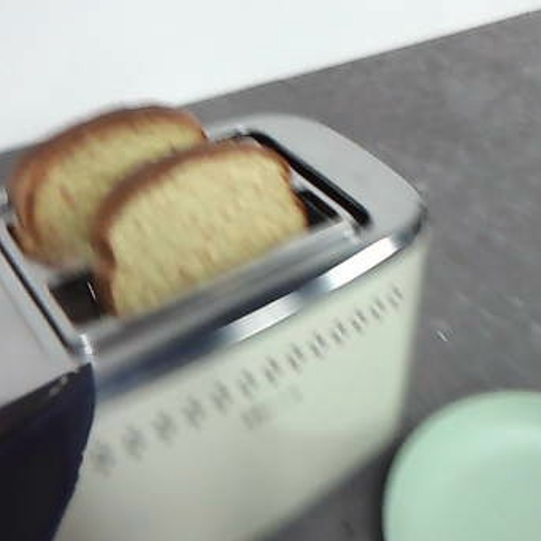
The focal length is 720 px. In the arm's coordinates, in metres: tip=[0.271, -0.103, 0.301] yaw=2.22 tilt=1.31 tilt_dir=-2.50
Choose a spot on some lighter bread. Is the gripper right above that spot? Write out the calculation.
Lighter bread: at (203, 224)
Going straight down, the gripper lands: below the picture
Offset right in the picture: about -0.059 m
Offset up in the picture: about 0.178 m
Picture right, in the arm's axes = (cos(yaw), sin(yaw)) = (cos(2.22), sin(2.22)) = (-0.605, 0.797)
Picture up, in the arm's axes = (-sin(yaw), cos(yaw)) = (-0.797, -0.605)
Move = offset right * picture right + offset up * picture up = -0.059 * (-0.605, 0.797) + 0.178 * (-0.797, -0.605) = (-0.106, -0.155) m
Target = tip + move = (0.271, -0.103) + (-0.106, -0.155) = (0.165, -0.258) m
Length of the move = sqrt((-0.106)^2 + (-0.155)^2) = 0.188 m
Lined up (within 0.02 m)? 0.188 >= 0.02, so no
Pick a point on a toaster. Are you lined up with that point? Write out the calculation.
Toaster: at (162, 381)
Going straight down, the gripper lands: below the picture
Offset right in the picture: about -0.068 m
Offset up in the picture: about 0.111 m
Picture right, in the arm's axes = (cos(yaw), sin(yaw)) = (cos(2.22), sin(2.22)) = (-0.605, 0.797)
Picture up, in the arm's axes = (-sin(yaw), cos(yaw)) = (-0.797, -0.605)
Move = offset right * picture right + offset up * picture up = -0.068 * (-0.605, 0.797) + 0.111 * (-0.797, -0.605) = (-0.047, -0.121) m
Target = tip + move = (0.271, -0.103) + (-0.047, -0.121) = (0.224, -0.224) m
Length of the move = sqrt((-0.047)^2 + (-0.121)^2) = 0.130 m
Lined up (within 0.02 m)? 0.130 >= 0.02, so no
